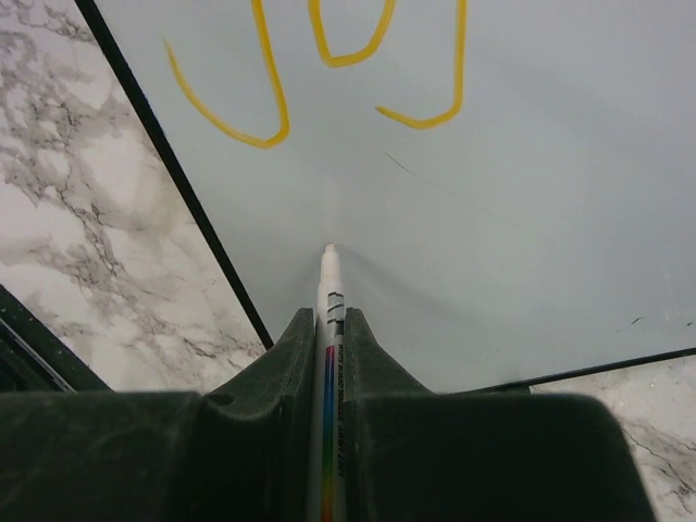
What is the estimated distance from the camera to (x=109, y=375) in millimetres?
333

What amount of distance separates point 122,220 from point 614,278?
36.2cm

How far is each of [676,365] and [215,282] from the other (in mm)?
322

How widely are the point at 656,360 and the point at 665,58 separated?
0.637 feet

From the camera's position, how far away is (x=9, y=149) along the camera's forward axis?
39.5 centimetres

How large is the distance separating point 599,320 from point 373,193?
0.517ft

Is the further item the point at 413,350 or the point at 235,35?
the point at 413,350

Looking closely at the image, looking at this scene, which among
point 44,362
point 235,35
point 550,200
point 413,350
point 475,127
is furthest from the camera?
point 44,362

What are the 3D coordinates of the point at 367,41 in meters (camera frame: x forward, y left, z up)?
(0.145, -0.005, 0.076)

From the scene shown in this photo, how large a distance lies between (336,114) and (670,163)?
14.5 centimetres

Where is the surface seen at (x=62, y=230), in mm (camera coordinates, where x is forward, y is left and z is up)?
(367, 251, 29)

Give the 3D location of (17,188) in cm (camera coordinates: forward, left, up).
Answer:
(38.4, 30.3, 6.8)

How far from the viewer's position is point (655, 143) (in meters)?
0.175

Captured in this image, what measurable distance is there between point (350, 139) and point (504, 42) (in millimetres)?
64

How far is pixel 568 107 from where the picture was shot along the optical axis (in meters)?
0.164

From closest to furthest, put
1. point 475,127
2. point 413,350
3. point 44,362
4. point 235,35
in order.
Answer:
point 235,35 → point 475,127 → point 413,350 → point 44,362

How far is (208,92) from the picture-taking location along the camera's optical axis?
0.152 metres

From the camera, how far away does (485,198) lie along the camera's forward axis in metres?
0.188

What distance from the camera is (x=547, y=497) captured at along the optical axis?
0.032 metres

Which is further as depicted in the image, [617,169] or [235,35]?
[617,169]

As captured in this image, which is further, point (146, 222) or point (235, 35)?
point (146, 222)

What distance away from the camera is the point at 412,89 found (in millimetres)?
157

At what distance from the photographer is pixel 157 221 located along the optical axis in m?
0.352
